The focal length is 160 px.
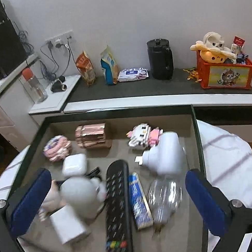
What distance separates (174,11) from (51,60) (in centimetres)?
94.4

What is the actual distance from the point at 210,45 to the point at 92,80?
2.612 feet

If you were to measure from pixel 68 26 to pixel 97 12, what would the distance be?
0.234 metres

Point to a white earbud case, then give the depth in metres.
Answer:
[74, 165], 0.251 metres

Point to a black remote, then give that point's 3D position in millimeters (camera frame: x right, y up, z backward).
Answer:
(118,211), at (-8, -109, -183)

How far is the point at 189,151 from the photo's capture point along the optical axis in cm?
24.3

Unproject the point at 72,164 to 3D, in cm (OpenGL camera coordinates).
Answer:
(-8.7, -6.4, -25.1)

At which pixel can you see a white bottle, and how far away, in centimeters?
(163,154), 19.9 centimeters

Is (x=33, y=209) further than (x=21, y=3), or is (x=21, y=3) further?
(x=21, y=3)

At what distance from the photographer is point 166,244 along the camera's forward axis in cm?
16.0

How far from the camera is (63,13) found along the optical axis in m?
0.809

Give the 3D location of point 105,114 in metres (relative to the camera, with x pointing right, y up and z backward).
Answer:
(-0.036, 0.021, -0.278)

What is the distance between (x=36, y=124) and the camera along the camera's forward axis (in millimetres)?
1084

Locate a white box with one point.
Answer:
(68,228)

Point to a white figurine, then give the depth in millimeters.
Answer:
[83, 195], 173 millimeters

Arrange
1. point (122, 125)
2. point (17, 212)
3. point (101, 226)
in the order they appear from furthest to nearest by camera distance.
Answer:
point (122, 125)
point (101, 226)
point (17, 212)

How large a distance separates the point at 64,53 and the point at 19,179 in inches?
41.10

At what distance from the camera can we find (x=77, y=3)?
74.9cm

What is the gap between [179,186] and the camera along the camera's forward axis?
20.3 centimetres

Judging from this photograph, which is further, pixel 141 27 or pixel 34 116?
pixel 34 116

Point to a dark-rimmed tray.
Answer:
(197, 144)

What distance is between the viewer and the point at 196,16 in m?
0.716

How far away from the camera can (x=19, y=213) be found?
0.060 metres
